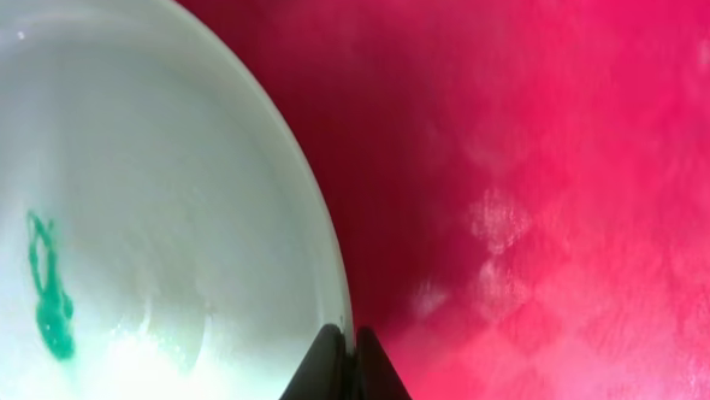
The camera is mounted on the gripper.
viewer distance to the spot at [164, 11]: 0.098 m
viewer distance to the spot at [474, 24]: 0.090 m
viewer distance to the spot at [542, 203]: 0.092 m
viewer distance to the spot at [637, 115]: 0.085 m
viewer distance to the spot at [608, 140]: 0.087 m
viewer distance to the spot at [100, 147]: 0.107 m
